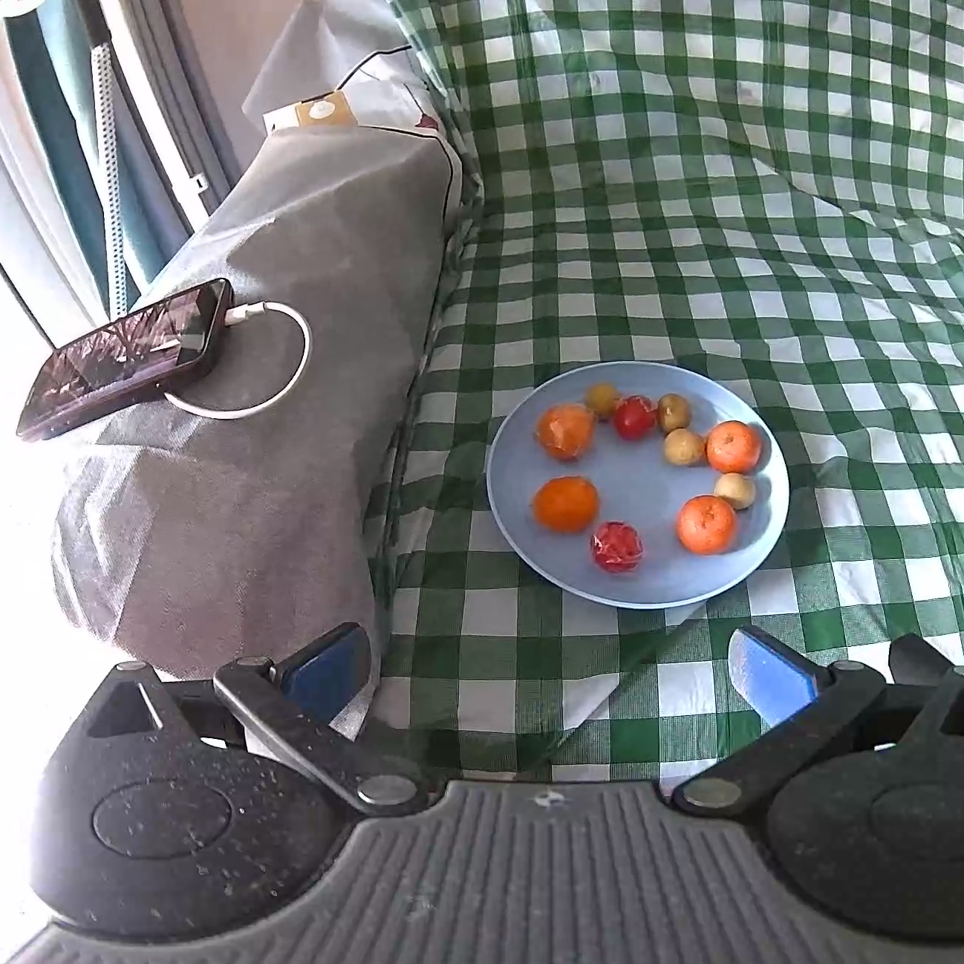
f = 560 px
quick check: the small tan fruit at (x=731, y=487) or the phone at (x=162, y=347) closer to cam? the phone
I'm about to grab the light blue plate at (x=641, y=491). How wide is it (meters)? Somewhere near 0.192 m.
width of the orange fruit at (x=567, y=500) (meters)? About 0.040 m.
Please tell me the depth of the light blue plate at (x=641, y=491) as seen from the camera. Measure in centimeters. It's about 35.8 cm away.
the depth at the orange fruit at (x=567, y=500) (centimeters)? Approximately 32.9 cm.
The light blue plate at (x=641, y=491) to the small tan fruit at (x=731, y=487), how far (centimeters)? Around 5.9 cm.
